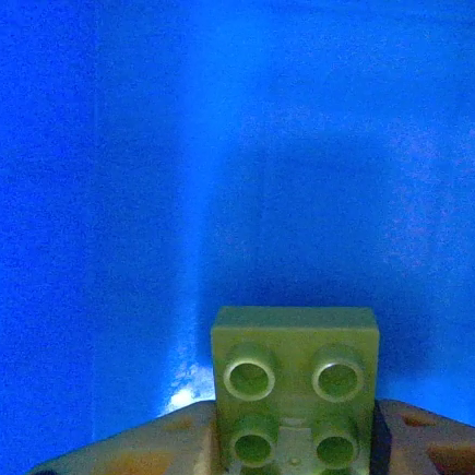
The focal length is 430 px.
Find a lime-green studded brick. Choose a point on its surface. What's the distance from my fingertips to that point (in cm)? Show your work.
Where the fingertips would meet: at (297, 425), depth ≈ 9.3 cm
Lime-green studded brick: at (294, 368), depth ≈ 8.4 cm
Forward = object depth − fingertip depth = 8.4 − 9.3 = -0.9 cm
Right of the fingertips ≈ -0.1 cm
Down from the fingertips ≈ -1.5 cm
Distance = √(forward² + right² + down²) = √((-0.9)² + (-0.1)² + (-1.5)²) = 1.8 cm
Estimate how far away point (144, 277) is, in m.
0.106
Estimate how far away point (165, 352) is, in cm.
10.9
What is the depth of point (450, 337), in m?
0.104
